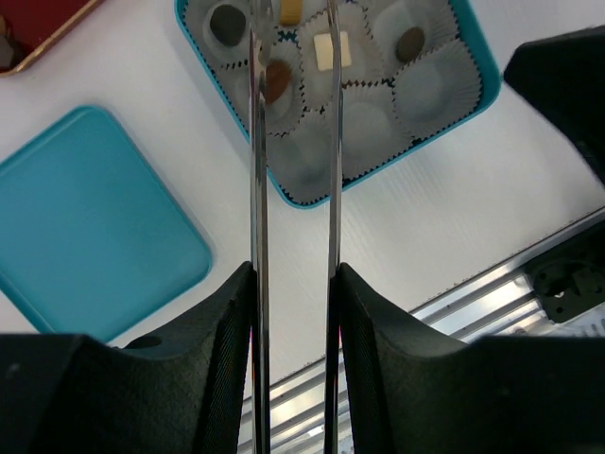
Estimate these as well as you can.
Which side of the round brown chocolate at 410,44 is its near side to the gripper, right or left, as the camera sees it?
Left
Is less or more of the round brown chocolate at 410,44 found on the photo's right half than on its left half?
More
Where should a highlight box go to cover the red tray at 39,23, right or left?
Left
